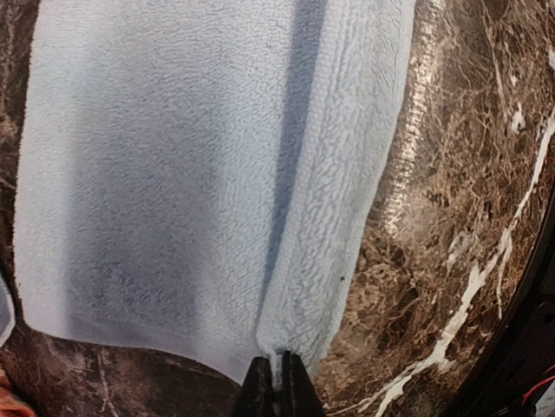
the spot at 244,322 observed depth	4.6 inches
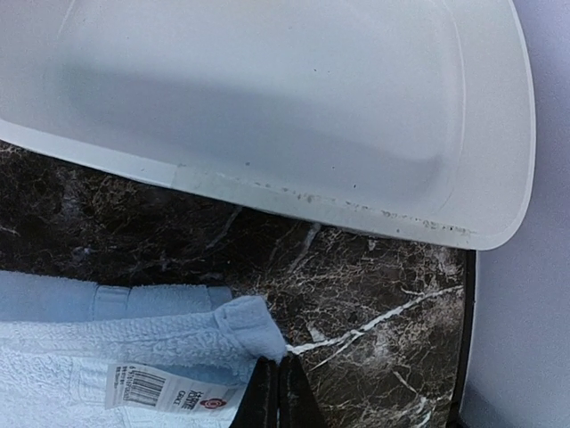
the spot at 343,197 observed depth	8.1 inches
